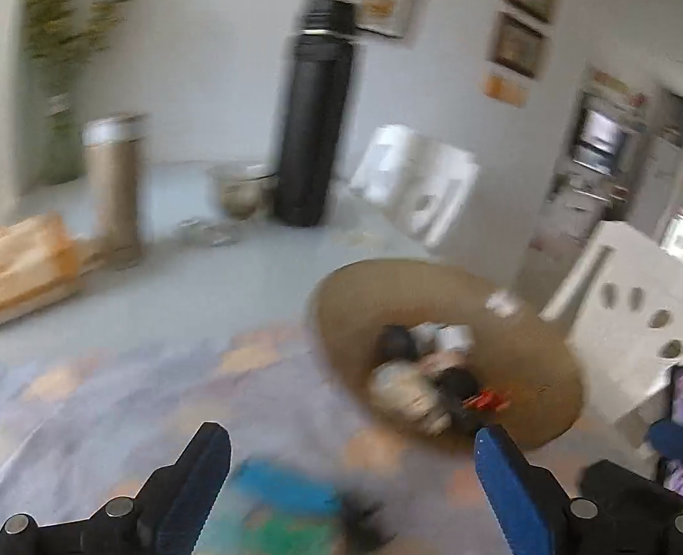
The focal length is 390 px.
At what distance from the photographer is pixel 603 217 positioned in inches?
161.89

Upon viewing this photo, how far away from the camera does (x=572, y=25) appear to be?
3.765 feet

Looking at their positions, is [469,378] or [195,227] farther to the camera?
[195,227]

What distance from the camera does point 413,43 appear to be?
3.329 feet

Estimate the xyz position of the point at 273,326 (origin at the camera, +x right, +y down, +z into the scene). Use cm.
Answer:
(-7.3, 5.1, 41.0)

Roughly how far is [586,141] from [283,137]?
13.514 feet

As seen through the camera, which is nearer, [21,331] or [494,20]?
[21,331]

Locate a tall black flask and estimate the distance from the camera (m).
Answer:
(315, 115), 0.563 m

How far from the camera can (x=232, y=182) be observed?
60.1 cm

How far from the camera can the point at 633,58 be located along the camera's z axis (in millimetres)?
3026

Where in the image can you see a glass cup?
(242, 192)

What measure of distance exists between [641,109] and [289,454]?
5442 millimetres

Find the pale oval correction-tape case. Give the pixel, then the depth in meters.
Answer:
(408,392), 0.327 meters

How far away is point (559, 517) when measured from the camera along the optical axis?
2.44 inches

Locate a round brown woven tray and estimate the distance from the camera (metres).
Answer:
[537, 358], 0.371 metres

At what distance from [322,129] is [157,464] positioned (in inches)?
19.85

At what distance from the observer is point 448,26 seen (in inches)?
40.03

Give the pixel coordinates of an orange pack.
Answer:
(2,272)

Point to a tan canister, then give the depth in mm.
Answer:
[115, 185], 412 mm

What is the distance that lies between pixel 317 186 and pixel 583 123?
13.137ft

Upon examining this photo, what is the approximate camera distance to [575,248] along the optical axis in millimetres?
3783

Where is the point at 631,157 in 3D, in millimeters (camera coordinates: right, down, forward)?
(3659, -1673, 3835)

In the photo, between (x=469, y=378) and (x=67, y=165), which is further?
(x=67, y=165)
